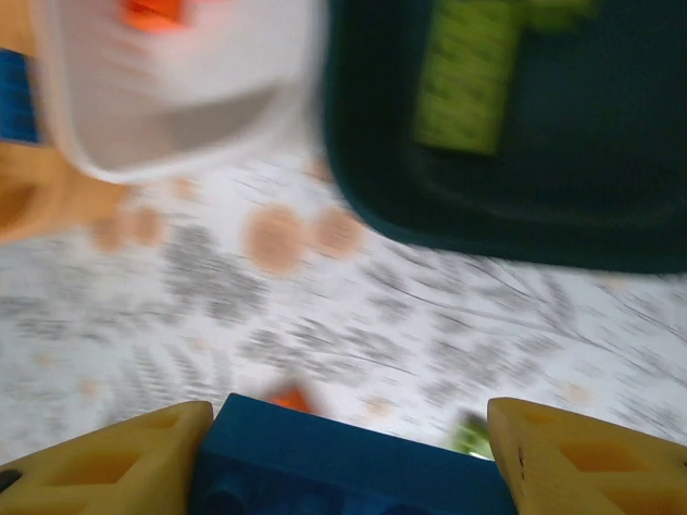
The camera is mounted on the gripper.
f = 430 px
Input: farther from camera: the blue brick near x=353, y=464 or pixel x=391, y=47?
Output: pixel x=391, y=47
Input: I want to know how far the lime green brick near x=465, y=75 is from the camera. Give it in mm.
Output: roughly 180 millimeters
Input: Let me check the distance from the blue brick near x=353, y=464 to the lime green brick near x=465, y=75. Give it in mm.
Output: roughly 164 millimeters
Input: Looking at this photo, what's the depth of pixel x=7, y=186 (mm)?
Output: roughly 343 millimeters
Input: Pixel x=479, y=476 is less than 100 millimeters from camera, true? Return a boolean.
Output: true
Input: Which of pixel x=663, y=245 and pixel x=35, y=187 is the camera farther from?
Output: pixel x=35, y=187
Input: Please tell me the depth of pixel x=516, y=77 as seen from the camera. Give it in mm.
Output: roughly 188 millimeters
